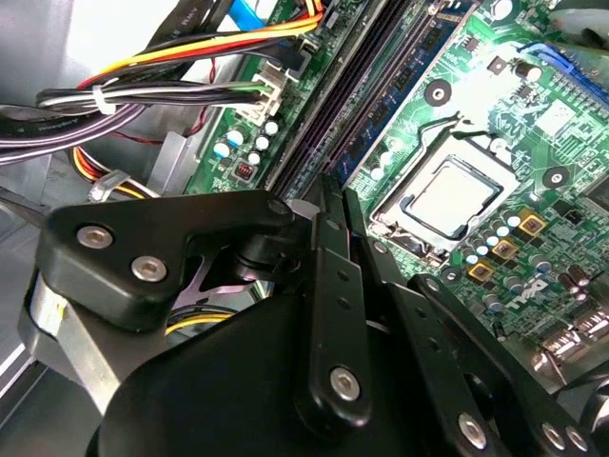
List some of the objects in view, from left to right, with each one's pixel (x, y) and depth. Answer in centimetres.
- black cable bundle: [67, 102], 12.6 cm
- yellow wire: [208, 318], 20.4 cm
- blue cable: [239, 18], 12.5 cm
- blue RAM stick: [439, 31], 15.2 cm
- green motherboard: [482, 167], 18.0 cm
- blue cable: [547, 53], 14.5 cm

